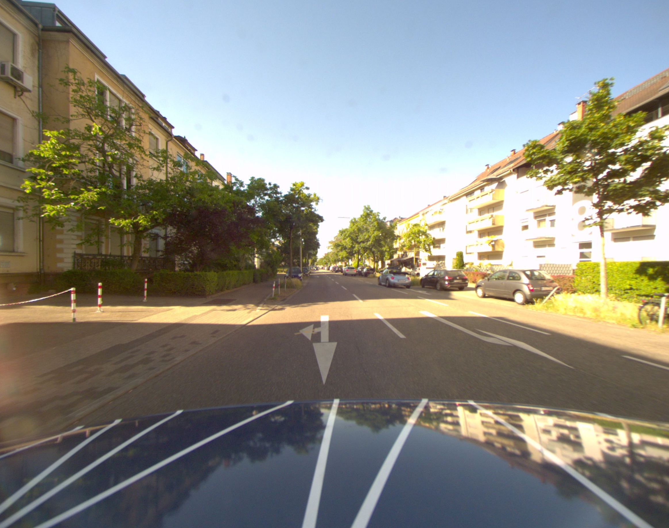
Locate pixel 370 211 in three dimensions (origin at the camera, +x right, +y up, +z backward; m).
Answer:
(5.23, 7.54, -37.90)

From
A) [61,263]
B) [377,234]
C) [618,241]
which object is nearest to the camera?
[61,263]

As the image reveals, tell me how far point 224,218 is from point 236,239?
8.73 ft

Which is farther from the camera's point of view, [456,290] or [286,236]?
[286,236]

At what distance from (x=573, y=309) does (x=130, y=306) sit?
1601cm

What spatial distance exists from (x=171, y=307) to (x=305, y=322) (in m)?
5.96

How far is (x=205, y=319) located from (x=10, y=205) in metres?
10.3

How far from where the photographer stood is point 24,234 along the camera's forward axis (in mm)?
11423

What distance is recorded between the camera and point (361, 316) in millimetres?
8746

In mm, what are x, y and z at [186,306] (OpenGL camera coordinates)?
(-6018, -1738, -10621)

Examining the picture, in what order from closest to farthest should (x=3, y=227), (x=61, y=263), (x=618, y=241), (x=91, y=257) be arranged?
(x=3, y=227) < (x=61, y=263) < (x=91, y=257) < (x=618, y=241)

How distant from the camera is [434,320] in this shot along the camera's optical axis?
307 inches

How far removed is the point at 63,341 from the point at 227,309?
463 cm

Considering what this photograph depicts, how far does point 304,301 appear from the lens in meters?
13.0

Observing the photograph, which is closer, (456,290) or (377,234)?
(456,290)

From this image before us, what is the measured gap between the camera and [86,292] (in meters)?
11.6

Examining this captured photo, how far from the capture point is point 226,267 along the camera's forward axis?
17.7 metres

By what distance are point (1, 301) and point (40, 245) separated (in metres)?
2.77

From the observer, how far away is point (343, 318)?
857 centimetres

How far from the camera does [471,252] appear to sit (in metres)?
31.8

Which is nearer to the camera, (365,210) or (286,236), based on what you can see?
(286,236)

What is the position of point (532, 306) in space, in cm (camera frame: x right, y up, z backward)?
(840, -182, -1096)

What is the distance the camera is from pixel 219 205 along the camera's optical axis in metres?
12.1
